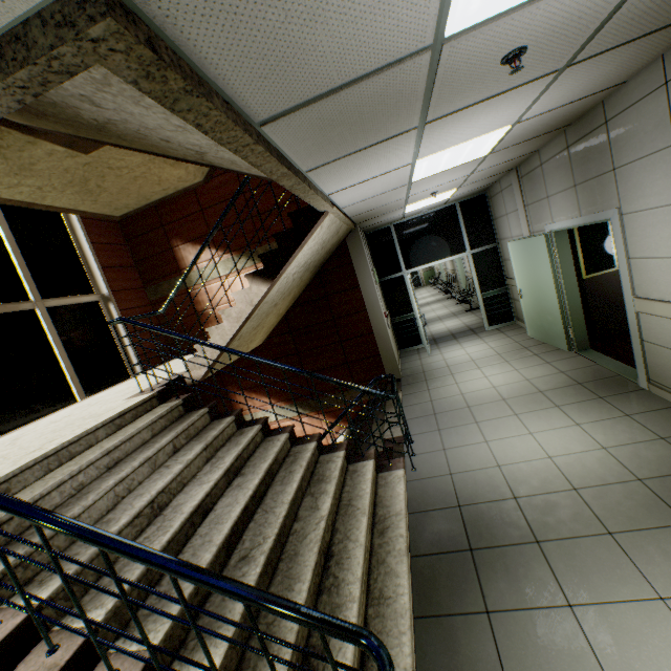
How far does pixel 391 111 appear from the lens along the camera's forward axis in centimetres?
217

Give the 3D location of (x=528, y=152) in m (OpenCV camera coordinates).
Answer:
(2.86, -2.71, 4.96)

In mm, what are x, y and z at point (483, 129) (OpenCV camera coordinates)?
(1397, -1941, 3160)

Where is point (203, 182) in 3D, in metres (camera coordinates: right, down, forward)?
(-2.70, -3.13, 6.89)

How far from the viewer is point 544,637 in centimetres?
200

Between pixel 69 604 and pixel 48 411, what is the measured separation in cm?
448

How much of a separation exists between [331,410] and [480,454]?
4.15m

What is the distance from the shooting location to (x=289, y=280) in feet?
17.0

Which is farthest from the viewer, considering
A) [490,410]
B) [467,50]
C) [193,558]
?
[490,410]

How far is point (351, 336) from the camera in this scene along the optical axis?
7137mm

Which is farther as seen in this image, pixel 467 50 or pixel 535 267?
pixel 535 267

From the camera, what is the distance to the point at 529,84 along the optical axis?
244 centimetres

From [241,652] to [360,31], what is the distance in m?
3.15

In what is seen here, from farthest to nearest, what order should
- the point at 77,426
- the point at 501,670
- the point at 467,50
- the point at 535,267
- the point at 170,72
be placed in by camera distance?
the point at 535,267 > the point at 77,426 > the point at 501,670 > the point at 467,50 > the point at 170,72

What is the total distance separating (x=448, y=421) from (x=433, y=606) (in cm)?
265

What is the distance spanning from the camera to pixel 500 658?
6.44 feet

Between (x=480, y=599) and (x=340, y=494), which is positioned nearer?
(x=480, y=599)

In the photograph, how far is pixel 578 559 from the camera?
238cm

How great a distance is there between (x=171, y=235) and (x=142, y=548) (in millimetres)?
7222

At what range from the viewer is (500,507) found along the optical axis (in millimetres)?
3020

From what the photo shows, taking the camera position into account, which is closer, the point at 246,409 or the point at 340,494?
the point at 340,494

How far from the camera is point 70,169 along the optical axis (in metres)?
4.91

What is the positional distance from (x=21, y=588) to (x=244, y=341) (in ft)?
13.6
